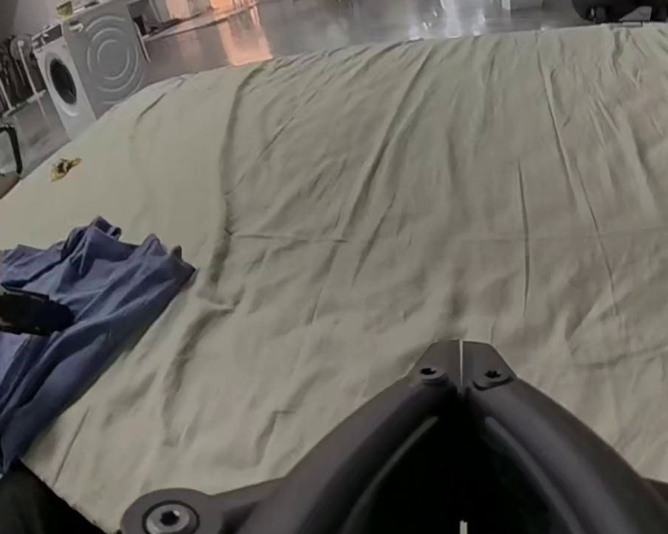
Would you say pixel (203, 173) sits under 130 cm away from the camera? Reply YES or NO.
YES
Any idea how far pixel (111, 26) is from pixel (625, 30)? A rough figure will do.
~291 cm
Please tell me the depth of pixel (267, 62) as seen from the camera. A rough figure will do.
~114 cm
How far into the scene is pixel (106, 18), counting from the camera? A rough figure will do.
~227 cm
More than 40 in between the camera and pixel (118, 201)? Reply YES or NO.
NO
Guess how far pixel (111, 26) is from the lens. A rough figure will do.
~232 cm
